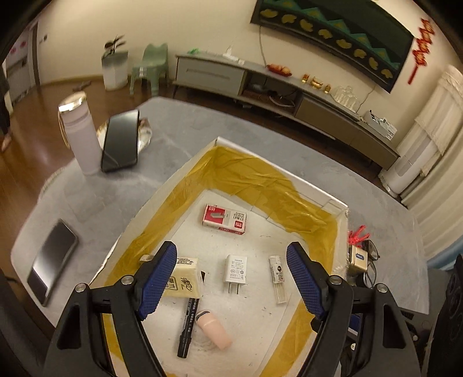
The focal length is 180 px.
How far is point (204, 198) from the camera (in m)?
0.316
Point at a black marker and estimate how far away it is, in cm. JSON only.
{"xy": [187, 327], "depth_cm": 18.0}
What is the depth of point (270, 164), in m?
0.234
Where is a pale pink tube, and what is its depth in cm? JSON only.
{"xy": [214, 329], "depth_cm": 16.6}
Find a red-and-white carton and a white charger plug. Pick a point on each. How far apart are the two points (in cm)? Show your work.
Red-and-white carton: pixel (224, 218), depth ≈ 28.7 cm
White charger plug: pixel (235, 271), depth ≈ 23.5 cm
Gap across the image ≈ 7.1 cm
Depth gap = 28.7 − 23.5 = 5.2 cm
Total distance = √(gap across the image² + depth gap²) = √(7.1² + 5.2²) = 8.8 cm
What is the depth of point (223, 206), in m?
0.315
